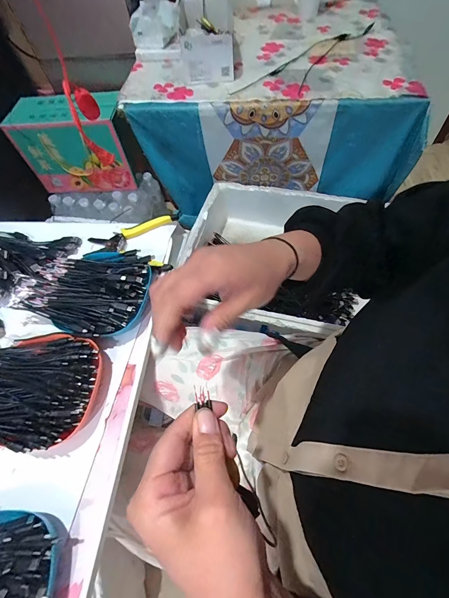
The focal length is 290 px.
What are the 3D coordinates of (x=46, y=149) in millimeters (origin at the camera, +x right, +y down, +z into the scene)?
(-528, -443, 869)

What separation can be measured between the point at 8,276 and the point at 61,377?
0.239 metres

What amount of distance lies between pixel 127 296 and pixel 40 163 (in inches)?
31.20

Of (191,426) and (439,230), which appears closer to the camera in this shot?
(191,426)

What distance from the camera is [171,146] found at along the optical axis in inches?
30.25

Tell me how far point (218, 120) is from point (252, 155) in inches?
5.35

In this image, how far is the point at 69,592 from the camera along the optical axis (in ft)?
0.944

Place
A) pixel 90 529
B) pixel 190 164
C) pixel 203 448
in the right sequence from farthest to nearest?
pixel 190 164 → pixel 90 529 → pixel 203 448

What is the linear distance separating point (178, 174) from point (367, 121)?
50.3cm

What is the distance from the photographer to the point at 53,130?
2.672ft

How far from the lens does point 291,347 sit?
43.0 cm

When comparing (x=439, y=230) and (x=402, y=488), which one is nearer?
(x=402, y=488)

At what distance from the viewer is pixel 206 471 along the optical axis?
176 mm

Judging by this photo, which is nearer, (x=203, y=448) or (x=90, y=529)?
(x=203, y=448)

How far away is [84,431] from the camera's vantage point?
362 mm

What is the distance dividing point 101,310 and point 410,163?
0.828 m

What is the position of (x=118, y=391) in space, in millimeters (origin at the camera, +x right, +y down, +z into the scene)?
(-139, 122, 386)

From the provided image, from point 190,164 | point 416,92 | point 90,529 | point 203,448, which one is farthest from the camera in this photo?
point 190,164

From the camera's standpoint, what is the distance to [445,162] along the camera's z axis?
1.321 m

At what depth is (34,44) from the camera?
805 mm

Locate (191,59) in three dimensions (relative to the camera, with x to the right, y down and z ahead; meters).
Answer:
(-0.077, -0.558, 0.678)

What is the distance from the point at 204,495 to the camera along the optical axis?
16.6 centimetres

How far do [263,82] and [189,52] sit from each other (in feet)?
0.598
